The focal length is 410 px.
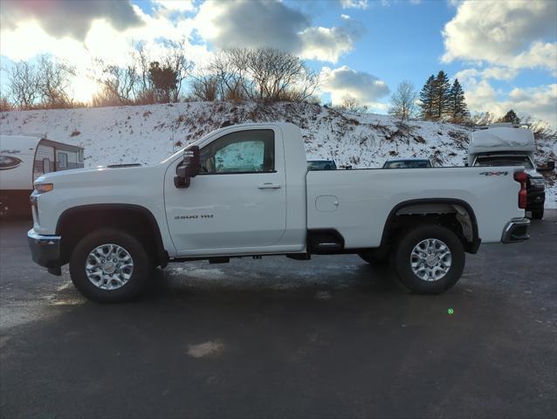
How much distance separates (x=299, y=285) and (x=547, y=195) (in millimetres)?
18545

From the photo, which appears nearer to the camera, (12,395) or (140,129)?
(12,395)

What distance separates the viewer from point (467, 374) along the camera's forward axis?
328 centimetres

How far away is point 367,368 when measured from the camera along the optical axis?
3389 mm

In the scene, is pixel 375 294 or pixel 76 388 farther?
pixel 375 294

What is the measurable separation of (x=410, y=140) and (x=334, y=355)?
78.6 ft

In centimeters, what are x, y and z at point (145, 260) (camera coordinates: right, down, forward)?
(-162, 62, 501)

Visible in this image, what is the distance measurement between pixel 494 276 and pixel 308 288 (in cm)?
292

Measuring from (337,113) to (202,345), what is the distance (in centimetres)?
2515

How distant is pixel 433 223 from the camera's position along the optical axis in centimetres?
550

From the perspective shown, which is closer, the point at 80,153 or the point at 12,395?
the point at 12,395

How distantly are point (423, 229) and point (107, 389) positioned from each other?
394cm

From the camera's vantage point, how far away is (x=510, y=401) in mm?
2906

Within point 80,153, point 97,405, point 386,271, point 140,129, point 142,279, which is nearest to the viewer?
point 97,405

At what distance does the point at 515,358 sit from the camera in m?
3.55

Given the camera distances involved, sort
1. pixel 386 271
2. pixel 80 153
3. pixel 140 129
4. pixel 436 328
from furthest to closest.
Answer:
pixel 140 129
pixel 80 153
pixel 386 271
pixel 436 328

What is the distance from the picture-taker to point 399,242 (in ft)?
17.4

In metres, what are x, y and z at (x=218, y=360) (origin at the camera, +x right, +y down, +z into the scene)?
(-0.52, 1.30, 3.55)

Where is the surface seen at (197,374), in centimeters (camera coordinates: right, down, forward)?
(-65, 133, 332)

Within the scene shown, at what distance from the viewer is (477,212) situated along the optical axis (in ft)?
17.0

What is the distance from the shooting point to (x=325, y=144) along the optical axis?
25203 mm

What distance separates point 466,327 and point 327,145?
21589 millimetres

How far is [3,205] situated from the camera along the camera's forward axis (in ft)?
45.1
